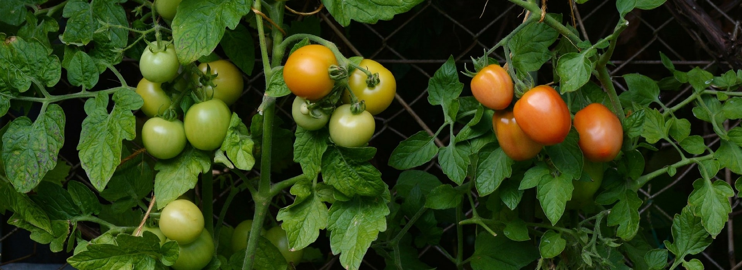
Find which of the green stem at pixel (x=664, y=170) and the cluster of red tomatoes at pixel (x=544, y=119) lies farther from the camera.
Answer:
the green stem
What's the camera depth reading for the yellow-green tomato at pixel (x=375, y=92)? (in cm)
Answer:
79.3 cm
Determine whether the green tomato at pixel (x=207, y=124) is positioned at a distance of less than 59 cm from the camera.
Answer:
no
Can you tell how far the serrated green leaf at pixel (x=106, y=134) is from the camera? (in cm)
Answer:
82.6 cm
Along the viewing direction, how far away is the red-orange tomato at pixel (x=599, y=132)? (in cm)
Answer:
82.0 cm
Does the spot at pixel (x=334, y=105) sit beyond the 100 cm mark from the camera?
Answer:
no
Give the depth of the spot at pixel (x=45, y=209) relative to the camera. (in cm)
Answer:
89.9 cm
